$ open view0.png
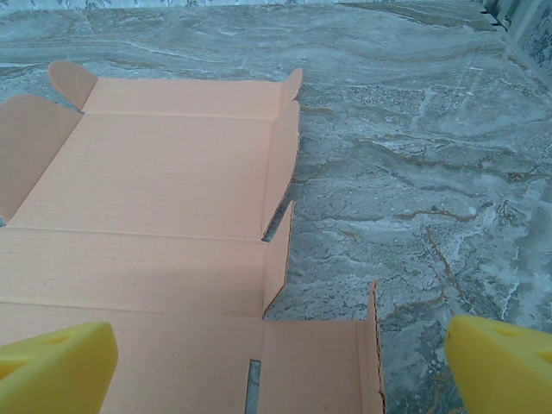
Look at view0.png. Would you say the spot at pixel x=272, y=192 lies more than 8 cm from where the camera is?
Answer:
Yep.
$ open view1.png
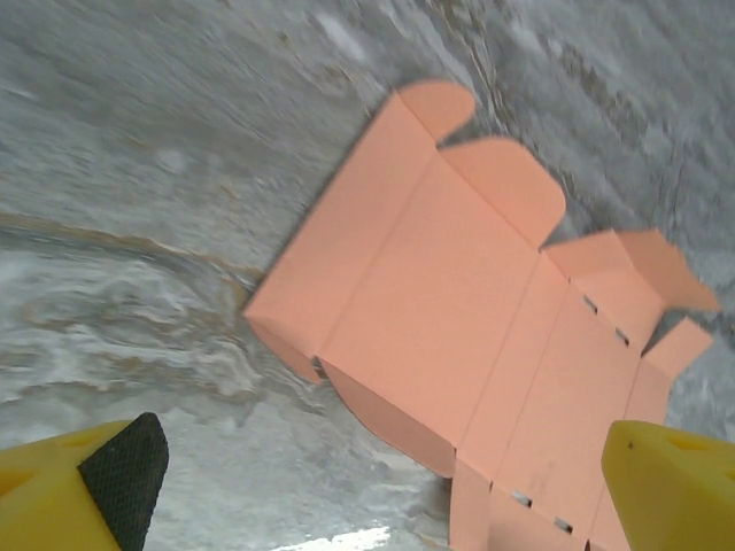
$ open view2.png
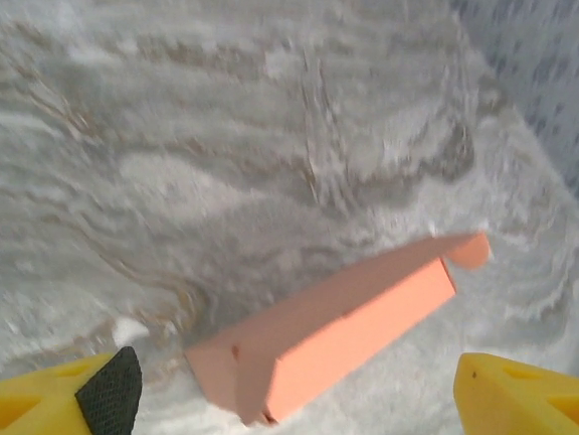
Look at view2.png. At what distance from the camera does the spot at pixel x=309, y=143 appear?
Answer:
38.1 cm.
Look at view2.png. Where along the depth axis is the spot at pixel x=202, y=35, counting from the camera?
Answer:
37.5 cm.
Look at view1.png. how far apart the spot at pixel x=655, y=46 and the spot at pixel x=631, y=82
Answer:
6.6 cm.
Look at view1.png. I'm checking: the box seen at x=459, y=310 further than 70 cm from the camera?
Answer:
Nope.
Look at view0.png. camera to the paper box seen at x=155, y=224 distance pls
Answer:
18.6 cm.
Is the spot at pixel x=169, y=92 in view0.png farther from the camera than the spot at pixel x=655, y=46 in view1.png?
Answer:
Nope.
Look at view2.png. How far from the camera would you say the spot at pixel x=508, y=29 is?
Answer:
60.8 cm.
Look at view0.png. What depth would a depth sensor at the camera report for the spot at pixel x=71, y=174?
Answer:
20.9 cm.
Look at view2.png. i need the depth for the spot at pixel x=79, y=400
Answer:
6.9 cm.
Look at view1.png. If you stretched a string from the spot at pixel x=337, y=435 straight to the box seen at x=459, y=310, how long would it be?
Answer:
10.1 cm.
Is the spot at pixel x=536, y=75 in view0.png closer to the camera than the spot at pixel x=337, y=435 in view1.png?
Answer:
Nope.
